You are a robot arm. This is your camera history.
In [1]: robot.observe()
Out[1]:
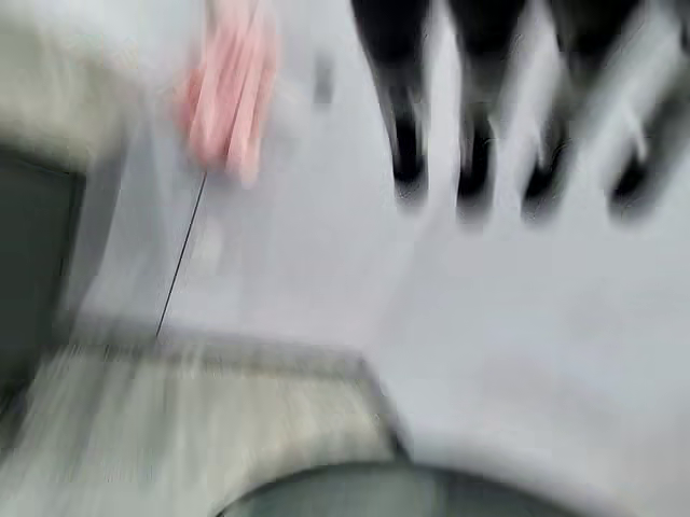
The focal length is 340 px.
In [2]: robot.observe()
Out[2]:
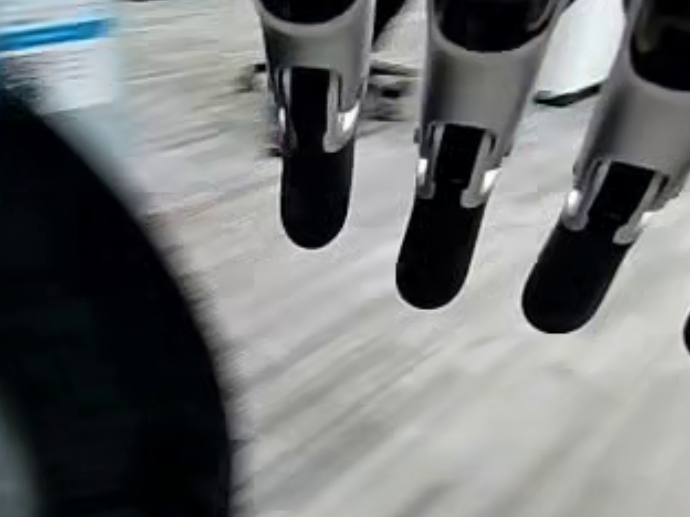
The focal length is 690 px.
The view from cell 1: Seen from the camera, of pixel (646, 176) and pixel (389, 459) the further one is pixel (389, 459).
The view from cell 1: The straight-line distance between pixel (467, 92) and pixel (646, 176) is 14.1 cm.
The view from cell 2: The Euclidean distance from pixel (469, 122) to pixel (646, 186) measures 3.3 cm.
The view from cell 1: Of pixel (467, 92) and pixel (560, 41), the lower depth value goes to pixel (467, 92).
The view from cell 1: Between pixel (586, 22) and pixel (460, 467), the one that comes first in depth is pixel (586, 22).
